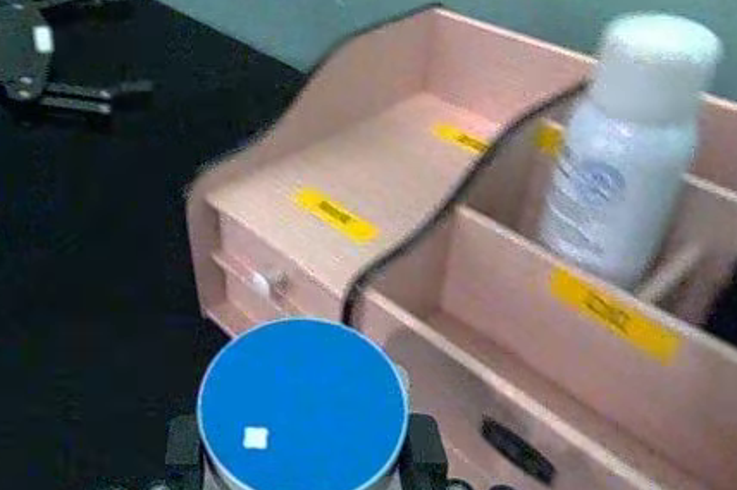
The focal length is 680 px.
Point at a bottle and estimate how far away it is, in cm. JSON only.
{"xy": [629, 143], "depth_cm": 23.1}
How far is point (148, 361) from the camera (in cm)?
36.8
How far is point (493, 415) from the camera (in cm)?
24.2
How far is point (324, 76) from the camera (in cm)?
36.4
